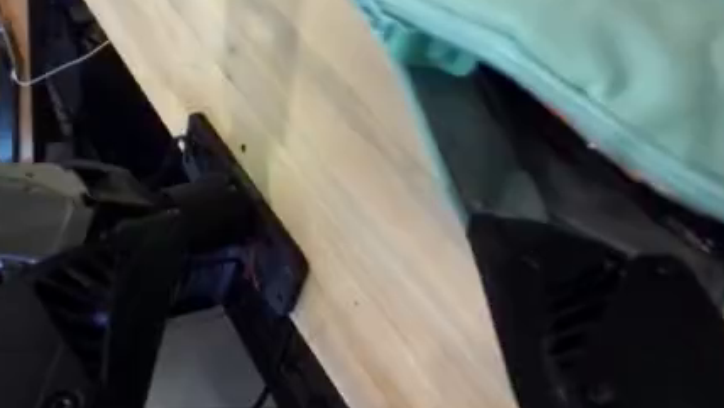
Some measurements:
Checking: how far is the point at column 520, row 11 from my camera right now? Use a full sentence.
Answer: From the lens, the point at column 520, row 11 is about 7.2 in away.
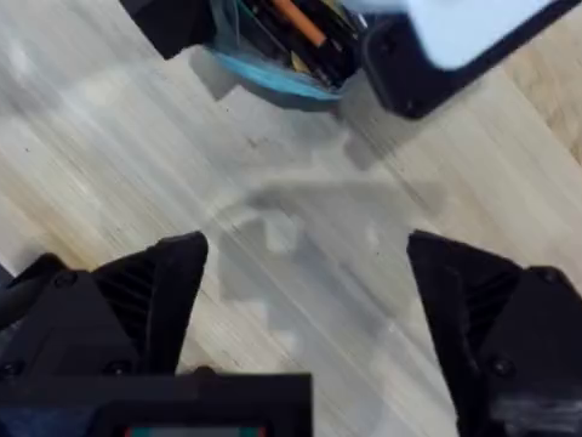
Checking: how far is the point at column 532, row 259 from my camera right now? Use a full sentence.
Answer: From the lens, the point at column 532, row 259 is about 16.2 in away.
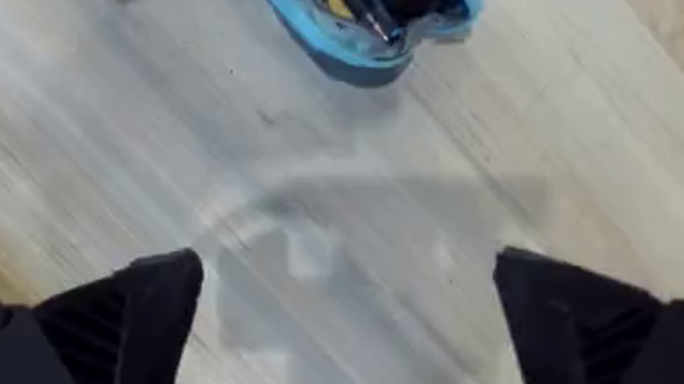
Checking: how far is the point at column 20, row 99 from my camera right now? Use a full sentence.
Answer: From the lens, the point at column 20, row 99 is about 15.3 in away.
